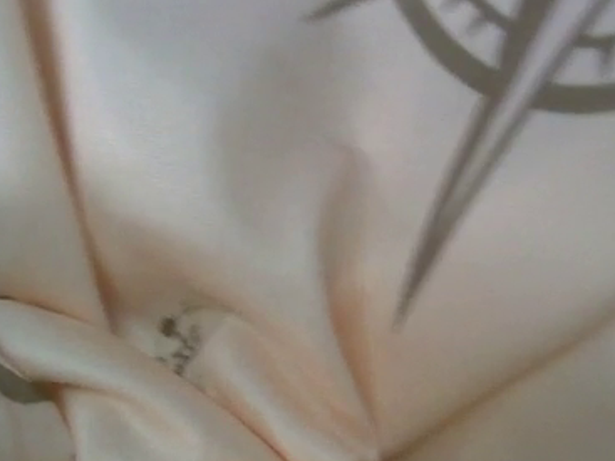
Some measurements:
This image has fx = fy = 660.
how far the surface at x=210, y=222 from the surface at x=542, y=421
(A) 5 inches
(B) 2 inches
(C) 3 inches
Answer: B
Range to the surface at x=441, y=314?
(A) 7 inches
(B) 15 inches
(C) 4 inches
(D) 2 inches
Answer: C
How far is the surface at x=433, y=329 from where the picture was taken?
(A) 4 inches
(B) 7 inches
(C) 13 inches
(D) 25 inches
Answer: A
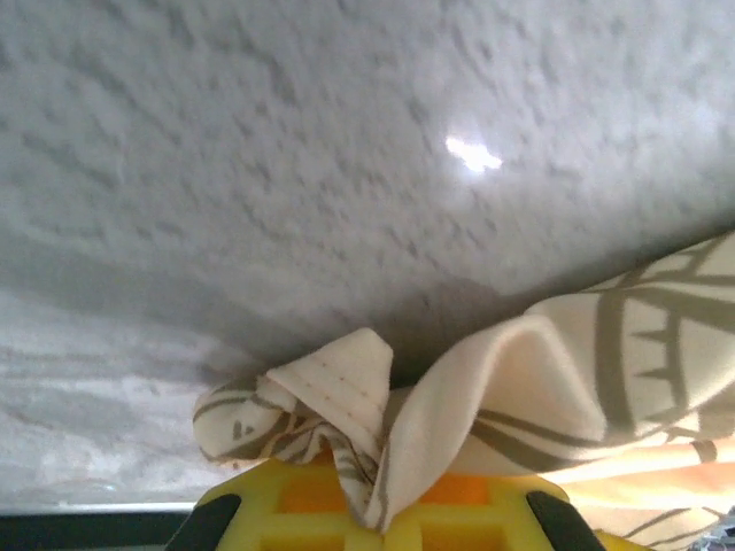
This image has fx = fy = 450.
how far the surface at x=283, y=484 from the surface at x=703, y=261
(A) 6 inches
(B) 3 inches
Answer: B
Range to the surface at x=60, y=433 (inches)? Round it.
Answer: 4 inches.
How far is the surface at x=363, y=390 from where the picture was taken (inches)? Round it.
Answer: 3 inches.
